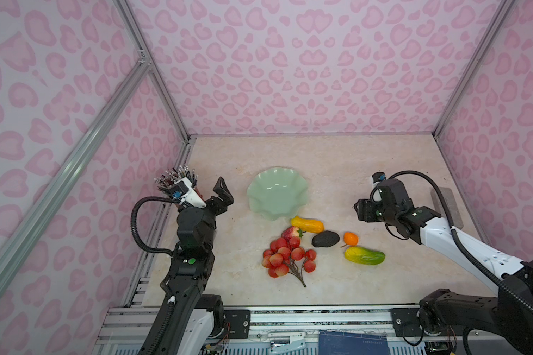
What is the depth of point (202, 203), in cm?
68.2
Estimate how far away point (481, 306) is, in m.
0.521
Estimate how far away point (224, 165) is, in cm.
113.8
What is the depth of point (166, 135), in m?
1.122
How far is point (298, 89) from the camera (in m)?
1.091
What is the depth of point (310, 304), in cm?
78.5
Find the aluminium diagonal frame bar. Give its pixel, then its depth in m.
(139, 69), 0.893 m
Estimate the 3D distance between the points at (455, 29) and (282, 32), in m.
0.596
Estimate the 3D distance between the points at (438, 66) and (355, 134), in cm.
43.5
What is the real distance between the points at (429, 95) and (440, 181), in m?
0.364
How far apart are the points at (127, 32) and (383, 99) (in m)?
0.973
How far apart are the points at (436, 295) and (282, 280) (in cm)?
42.9
